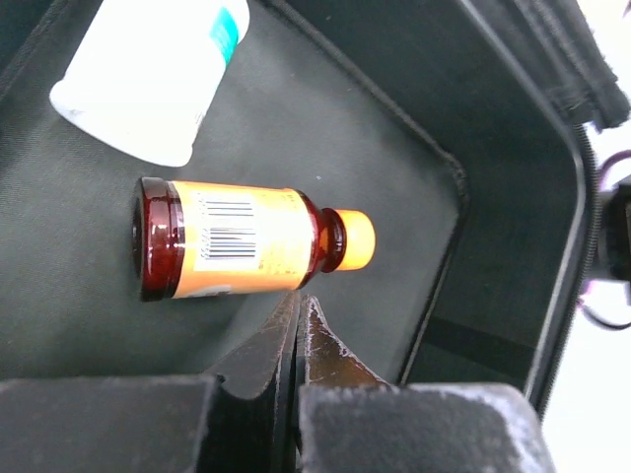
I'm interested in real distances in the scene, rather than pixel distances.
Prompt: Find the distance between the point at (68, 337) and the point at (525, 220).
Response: About 23.2 centimeters, straight-line.

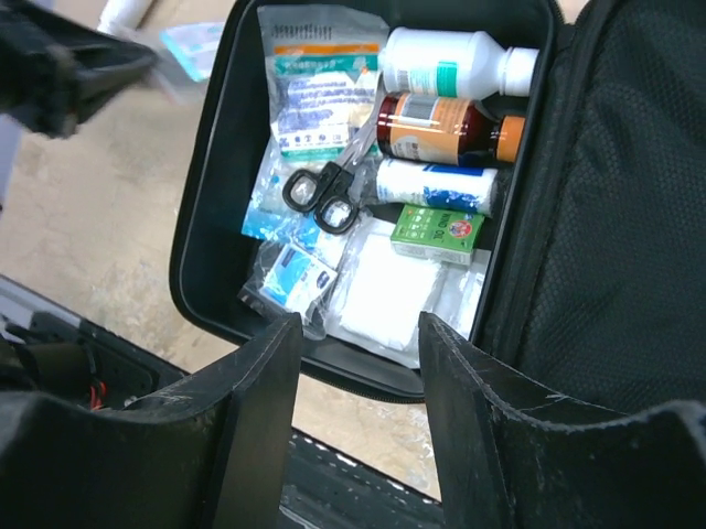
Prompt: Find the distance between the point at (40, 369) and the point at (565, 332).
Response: About 43.9 centimeters, straight-line.

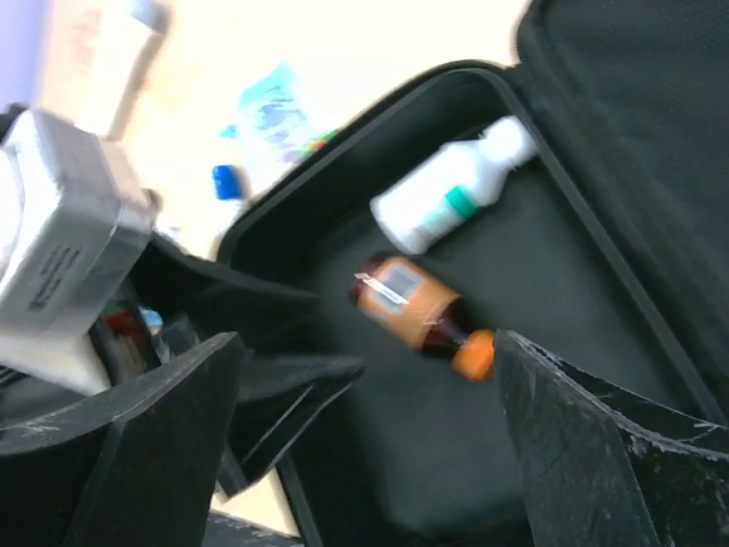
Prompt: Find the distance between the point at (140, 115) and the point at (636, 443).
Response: About 58.5 centimeters, straight-line.

